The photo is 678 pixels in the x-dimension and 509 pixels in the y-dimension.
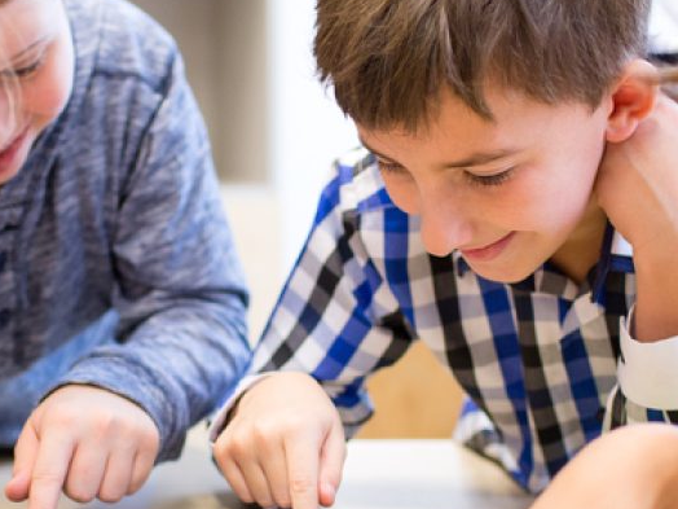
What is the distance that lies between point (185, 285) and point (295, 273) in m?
0.11

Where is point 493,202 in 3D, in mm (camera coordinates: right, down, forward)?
(104, -35, 997)

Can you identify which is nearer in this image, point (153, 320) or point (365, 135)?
point (365, 135)

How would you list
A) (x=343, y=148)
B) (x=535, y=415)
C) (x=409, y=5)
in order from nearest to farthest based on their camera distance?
(x=409, y=5), (x=535, y=415), (x=343, y=148)

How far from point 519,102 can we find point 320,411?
269 mm

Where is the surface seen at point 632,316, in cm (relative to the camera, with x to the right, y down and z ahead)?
(21, 5, 107)

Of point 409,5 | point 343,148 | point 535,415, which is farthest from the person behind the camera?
point 343,148

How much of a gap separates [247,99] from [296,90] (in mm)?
179

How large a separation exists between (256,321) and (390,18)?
1.28 metres

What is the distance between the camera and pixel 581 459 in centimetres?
69

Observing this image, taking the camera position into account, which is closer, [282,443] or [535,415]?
[282,443]

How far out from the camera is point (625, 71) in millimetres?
1046

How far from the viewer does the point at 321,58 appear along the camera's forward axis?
1.05m

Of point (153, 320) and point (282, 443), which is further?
point (153, 320)

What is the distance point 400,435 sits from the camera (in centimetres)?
168

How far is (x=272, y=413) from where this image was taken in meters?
1.06

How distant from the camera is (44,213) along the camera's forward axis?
130 centimetres

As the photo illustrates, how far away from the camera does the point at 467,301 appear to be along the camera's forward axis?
1.21m

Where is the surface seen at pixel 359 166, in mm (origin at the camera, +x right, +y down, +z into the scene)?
(17, -75, 1261)

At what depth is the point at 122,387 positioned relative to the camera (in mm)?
1101

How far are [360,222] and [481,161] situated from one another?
0.25 meters

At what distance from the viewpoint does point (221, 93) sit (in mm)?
2599

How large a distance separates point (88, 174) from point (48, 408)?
0.31 metres
